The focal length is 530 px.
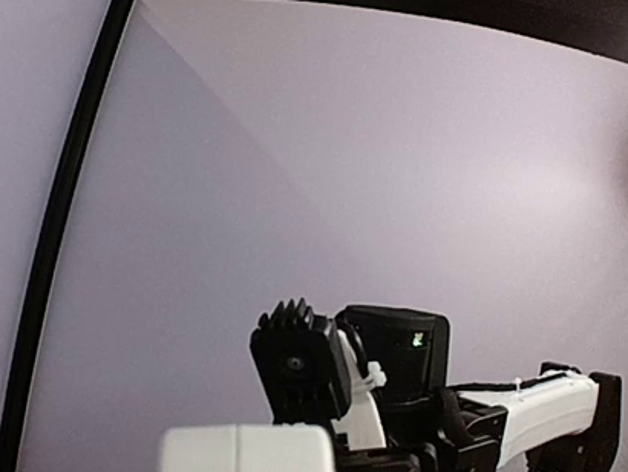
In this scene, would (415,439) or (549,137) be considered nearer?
(415,439)

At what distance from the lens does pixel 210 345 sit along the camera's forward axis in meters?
0.772

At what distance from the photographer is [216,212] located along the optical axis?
31.32 inches

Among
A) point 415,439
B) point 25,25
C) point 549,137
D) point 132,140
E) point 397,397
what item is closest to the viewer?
point 397,397

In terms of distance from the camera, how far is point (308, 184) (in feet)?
2.559

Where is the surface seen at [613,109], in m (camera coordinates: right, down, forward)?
(0.480, -0.187, 0.727)

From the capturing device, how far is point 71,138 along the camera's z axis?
32.52 inches

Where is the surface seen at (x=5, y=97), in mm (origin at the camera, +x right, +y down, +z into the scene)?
(-441, -198, 646)

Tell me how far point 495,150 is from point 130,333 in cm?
62.6

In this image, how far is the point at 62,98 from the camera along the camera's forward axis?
2.572ft

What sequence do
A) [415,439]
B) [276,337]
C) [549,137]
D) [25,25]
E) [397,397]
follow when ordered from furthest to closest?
[549,137], [25,25], [415,439], [397,397], [276,337]

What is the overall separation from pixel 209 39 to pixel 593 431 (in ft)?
2.599

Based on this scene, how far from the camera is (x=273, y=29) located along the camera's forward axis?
818 millimetres

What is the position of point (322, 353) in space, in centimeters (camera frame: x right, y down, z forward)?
(0.4, 4.8, 21.5)

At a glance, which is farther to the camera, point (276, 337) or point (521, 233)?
point (521, 233)

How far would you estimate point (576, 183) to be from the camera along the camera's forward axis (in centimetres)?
72.5

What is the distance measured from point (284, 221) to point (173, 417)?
0.349 m

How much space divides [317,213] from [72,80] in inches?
18.68

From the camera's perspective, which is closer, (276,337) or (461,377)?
(276,337)

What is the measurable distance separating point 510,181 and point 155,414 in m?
0.644

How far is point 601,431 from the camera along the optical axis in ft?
1.486

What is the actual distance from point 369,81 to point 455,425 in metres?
0.588

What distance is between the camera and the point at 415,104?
772 millimetres
